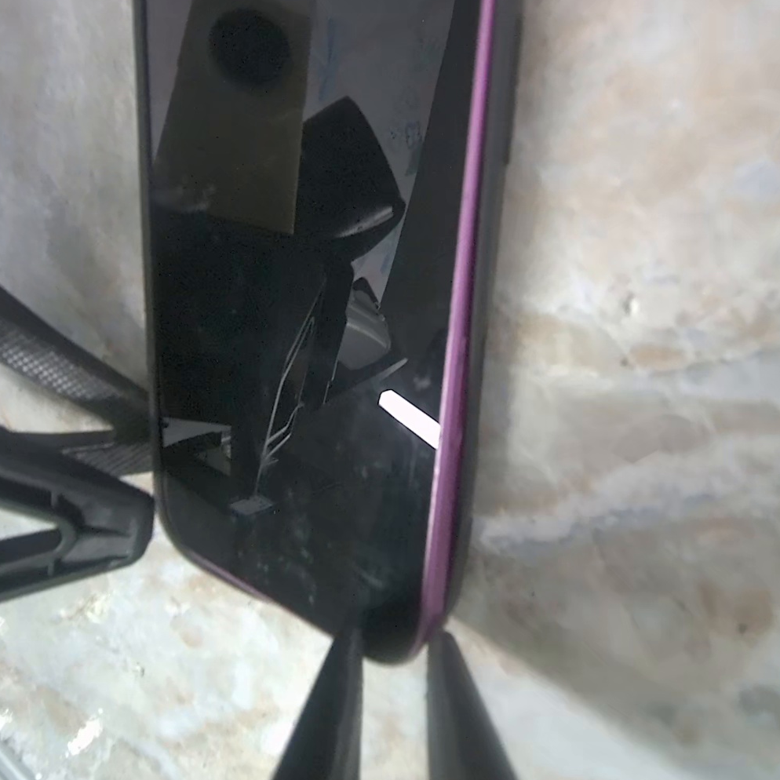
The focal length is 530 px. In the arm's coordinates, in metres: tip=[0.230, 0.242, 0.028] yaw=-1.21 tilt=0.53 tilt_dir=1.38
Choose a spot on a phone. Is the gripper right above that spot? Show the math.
Phone: at (330, 10)
Spot straight below the gripper: (395, 648)
Offset right in the picture ≈ -0.010 m
Offset up in the picture ≈ 0.102 m
Picture right, in the arm's axes = (cos(yaw), sin(yaw)) = (cos(-1.21), sin(-1.21)) = (0.353, -0.936)
Picture up, in the arm's axes = (-sin(yaw), cos(yaw)) = (0.936, 0.353)
Move = offset right × picture right + offset up × picture up = -0.010 × (0.353, -0.936) + 0.102 × (0.936, 0.353) = (0.092, 0.045) m
New position = tip + move = (0.230, 0.242) + (0.092, 0.045) = (0.322, 0.287) m
Distance to move = √(0.092² + 0.045²) = 0.102 m
Lined up (within 0.02 m)? 0.102 ≥ 0.02, so no
